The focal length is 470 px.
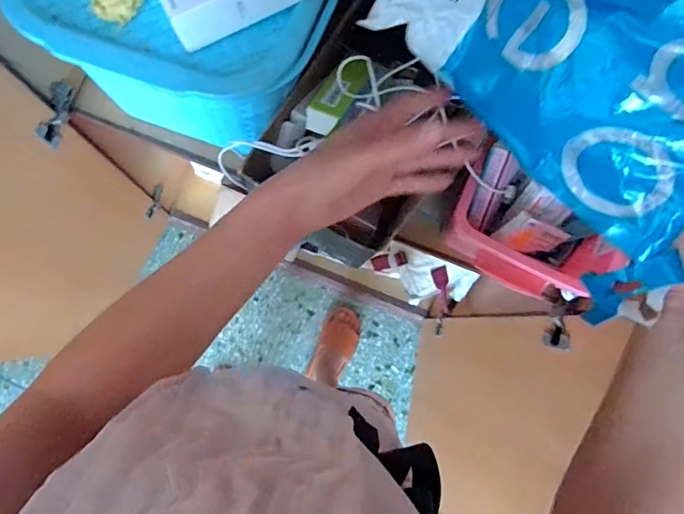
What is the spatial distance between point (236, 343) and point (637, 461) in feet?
3.67

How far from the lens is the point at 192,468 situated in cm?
25.8

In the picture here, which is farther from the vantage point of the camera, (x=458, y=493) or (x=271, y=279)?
(x=271, y=279)

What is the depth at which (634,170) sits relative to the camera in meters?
0.30

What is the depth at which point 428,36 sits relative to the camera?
0.33m

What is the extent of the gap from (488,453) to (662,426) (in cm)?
85.7

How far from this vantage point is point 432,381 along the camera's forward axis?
1.26 meters

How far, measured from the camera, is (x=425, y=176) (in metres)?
0.40

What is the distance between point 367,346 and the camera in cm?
137.3

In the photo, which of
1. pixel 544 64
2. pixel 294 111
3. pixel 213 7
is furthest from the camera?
pixel 294 111

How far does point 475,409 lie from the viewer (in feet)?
3.82

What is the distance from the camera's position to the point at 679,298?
0.33 meters

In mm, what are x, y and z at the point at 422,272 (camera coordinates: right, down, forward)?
(151, 27, 948)

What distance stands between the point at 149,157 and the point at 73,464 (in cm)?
90.9

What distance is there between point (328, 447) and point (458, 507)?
0.98 m

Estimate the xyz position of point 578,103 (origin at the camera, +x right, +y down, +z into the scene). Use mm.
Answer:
(141, -94, 297)

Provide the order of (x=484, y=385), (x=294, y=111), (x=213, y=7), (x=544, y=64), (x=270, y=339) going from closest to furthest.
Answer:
(x=544, y=64) → (x=213, y=7) → (x=294, y=111) → (x=484, y=385) → (x=270, y=339)

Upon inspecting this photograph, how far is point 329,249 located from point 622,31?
87.7cm

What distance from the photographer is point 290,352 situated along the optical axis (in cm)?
134.7

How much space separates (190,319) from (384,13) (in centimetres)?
26.2

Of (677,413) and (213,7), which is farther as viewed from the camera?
(213,7)

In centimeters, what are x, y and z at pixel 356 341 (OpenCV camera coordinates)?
(3.2, 23.3, 136.2)

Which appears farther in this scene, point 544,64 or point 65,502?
point 544,64
